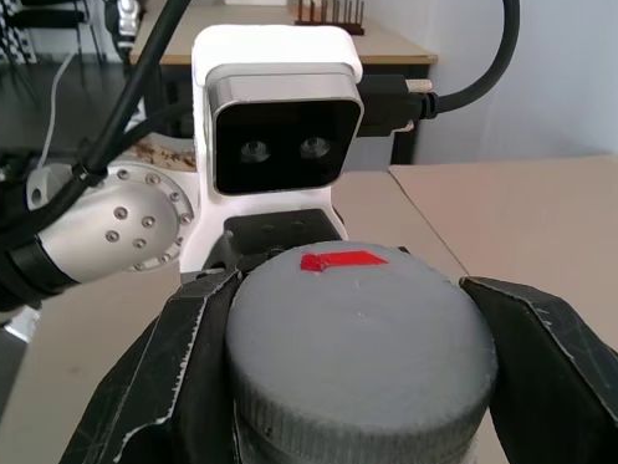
Q1. I'd like the distance from the camera to the lid @ (361, 338). No need to be exact.
A1. 81 millimeters

Q2. If I'm looking through this camera, how far away is pixel (345, 388)? No need to be exact.
A2. 72 millimeters

Q3. Camera-to-pixel (108, 382) range? No need to be exact.
A3. 65 millimeters

Q4. Which is nearer to us in this shot, pixel (143, 190) or pixel (15, 375)?
A4. pixel (143, 190)

Q5. How far back from the lens is pixel (326, 146)? No need to be exact.
A5. 151 millimeters

